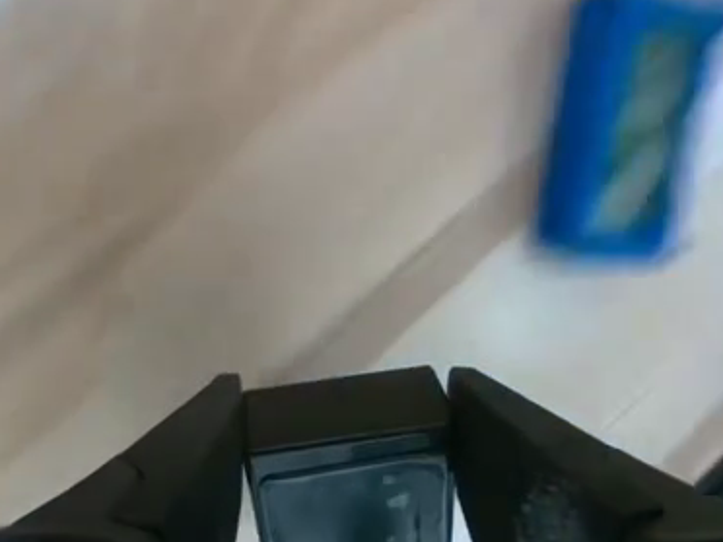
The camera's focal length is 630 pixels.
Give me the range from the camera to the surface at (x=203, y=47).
Approximately 11.3 cm.
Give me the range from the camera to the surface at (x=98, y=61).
Approximately 10.6 cm.
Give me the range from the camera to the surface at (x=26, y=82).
Approximately 10.1 cm.
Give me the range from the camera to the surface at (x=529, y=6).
Approximately 14.3 cm.
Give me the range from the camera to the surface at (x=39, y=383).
Approximately 11.5 cm.
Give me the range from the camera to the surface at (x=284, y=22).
Approximately 11.9 cm.
